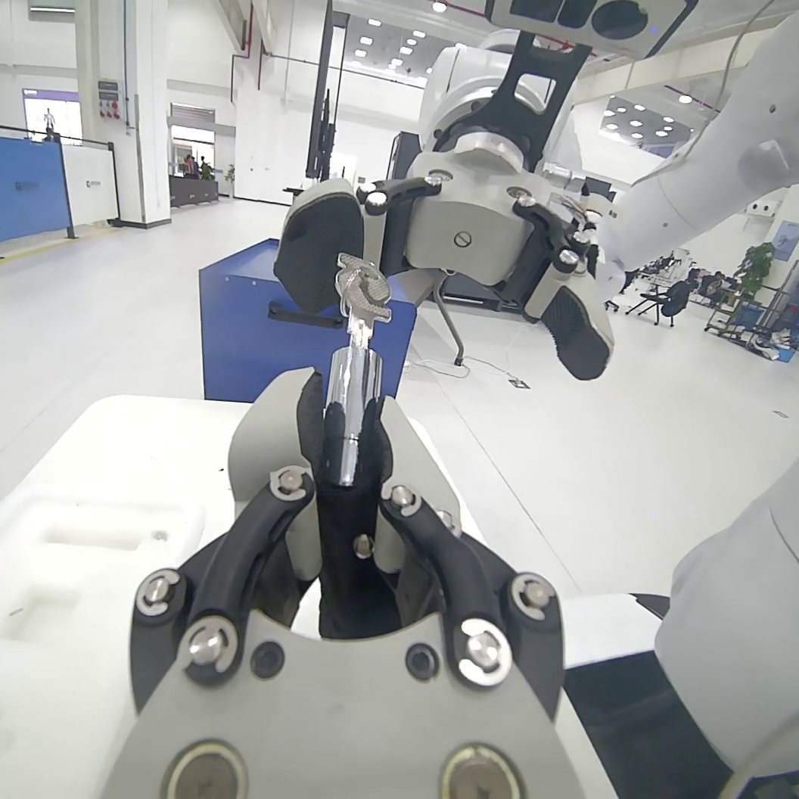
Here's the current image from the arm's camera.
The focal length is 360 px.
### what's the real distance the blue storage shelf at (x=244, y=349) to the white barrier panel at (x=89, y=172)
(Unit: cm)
Just about 575.9cm.

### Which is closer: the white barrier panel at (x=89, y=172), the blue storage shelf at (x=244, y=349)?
The blue storage shelf, by the look of it.

